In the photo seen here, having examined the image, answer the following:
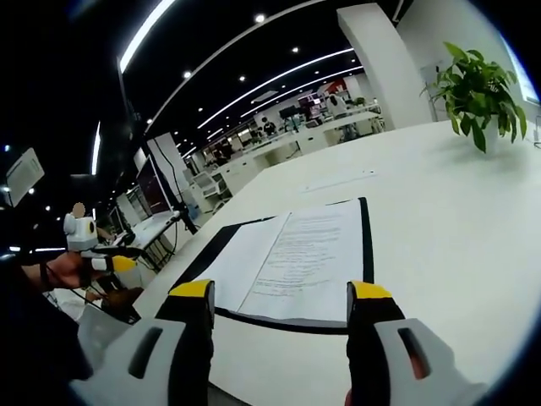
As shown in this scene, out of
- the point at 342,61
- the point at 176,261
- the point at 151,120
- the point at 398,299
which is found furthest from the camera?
the point at 342,61

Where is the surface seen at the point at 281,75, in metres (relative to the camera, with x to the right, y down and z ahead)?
(0.108, -3.759, 4.111)

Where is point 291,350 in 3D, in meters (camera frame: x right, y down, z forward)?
(0.017, 0.180, 0.171)

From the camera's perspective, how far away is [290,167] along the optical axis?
3.314ft

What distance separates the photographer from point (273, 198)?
675 millimetres

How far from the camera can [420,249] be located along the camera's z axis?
8.01 inches

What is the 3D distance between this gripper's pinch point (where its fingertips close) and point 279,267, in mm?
193

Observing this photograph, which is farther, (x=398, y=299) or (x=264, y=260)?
(x=264, y=260)

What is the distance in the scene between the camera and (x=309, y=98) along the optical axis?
14.506ft

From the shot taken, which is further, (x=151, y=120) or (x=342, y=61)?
(x=342, y=61)

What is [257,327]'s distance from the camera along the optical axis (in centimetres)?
22.3

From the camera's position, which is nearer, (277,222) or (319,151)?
(277,222)

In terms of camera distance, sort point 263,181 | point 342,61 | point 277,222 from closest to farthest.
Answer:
1. point 277,222
2. point 263,181
3. point 342,61

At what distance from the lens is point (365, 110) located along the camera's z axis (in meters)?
3.987

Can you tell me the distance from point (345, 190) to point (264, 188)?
465mm

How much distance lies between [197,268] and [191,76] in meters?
3.335

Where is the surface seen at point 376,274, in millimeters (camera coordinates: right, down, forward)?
(143, 97, 216)

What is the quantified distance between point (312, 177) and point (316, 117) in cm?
415.5

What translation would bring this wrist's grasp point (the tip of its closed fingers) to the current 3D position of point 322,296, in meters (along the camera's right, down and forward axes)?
(0.058, 0.060, 0.092)

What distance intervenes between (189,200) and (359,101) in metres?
5.542

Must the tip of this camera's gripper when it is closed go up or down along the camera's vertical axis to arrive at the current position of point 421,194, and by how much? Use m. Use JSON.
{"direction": "up", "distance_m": 0.089}

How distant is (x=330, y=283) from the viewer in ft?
0.755

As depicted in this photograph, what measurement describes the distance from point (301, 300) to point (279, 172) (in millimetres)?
842

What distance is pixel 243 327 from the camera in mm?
230

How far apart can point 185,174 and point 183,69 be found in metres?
2.340

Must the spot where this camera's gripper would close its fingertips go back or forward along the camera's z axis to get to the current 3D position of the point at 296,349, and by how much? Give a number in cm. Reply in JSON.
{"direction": "forward", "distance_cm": 4.5}

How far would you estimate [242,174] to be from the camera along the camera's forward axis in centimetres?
287.4
